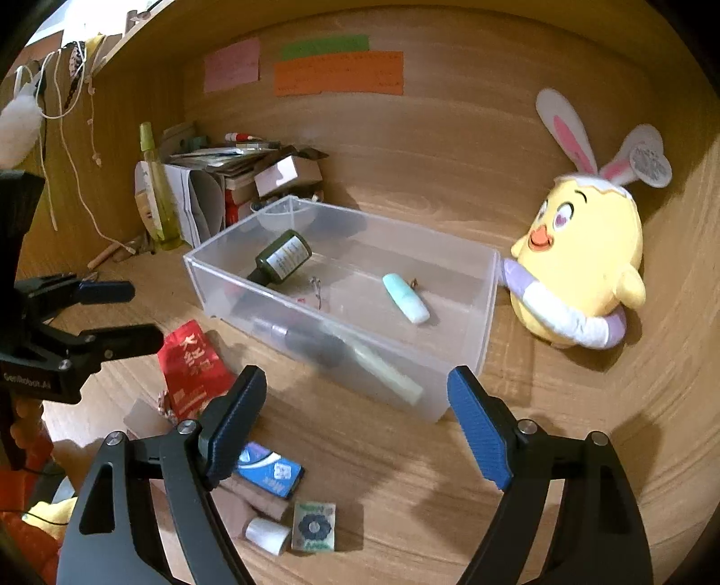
Camera-to-yellow chick plush at column 580, row 265 range, in m? Digits only.
0.173

I want to know how far the green-patterned sachet at column 313, row 527 is from the camera. Give it in m. Digits only.
0.121

Which is at a greater distance from the camera, the surface at column 269, row 518 or the blue packet at column 270, row 470?
blue packet at column 270, row 470

I'd like the distance from the camera to the surface at column 157, row 294. Give it in m. Digits only.
0.300

Does the surface at column 475, row 90 or the surface at column 310, row 509 sit farther from the camera?
surface at column 475, row 90

